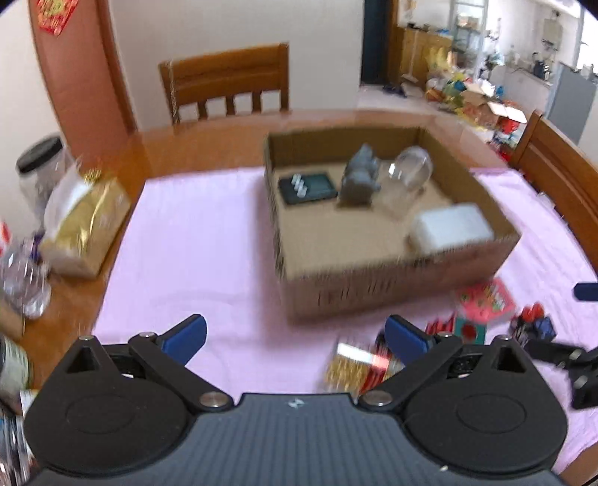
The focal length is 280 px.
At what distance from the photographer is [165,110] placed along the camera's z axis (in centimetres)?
182.7

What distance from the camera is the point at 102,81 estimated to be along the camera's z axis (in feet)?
4.297

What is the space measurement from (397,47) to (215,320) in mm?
4017

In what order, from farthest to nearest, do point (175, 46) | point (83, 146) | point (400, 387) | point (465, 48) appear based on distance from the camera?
point (465, 48) > point (175, 46) > point (83, 146) > point (400, 387)

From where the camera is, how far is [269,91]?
0.742 meters

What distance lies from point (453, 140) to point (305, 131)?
378 mm

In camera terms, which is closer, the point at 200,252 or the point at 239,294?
the point at 239,294

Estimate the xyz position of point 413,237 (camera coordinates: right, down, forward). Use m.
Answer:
(0.127, -0.015, 0.281)

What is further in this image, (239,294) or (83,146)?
(83,146)

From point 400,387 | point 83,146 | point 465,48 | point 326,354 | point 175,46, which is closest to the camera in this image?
point 400,387

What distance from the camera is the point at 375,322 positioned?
0.839ft

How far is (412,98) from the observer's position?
2.827 m

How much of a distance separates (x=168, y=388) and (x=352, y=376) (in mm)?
156

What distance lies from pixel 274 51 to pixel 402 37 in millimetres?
3241

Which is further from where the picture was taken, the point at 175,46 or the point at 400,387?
the point at 175,46

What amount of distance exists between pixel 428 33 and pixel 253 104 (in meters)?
3.454

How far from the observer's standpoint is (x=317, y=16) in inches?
54.88

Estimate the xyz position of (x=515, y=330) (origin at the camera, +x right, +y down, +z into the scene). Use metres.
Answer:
(0.240, 0.086, 0.226)

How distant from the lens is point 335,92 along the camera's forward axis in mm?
1898

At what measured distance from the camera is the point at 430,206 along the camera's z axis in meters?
0.338

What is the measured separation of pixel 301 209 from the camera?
340mm

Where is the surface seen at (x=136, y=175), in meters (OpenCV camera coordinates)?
(-0.292, -0.140, 0.436)

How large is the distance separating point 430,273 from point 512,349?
16.9cm
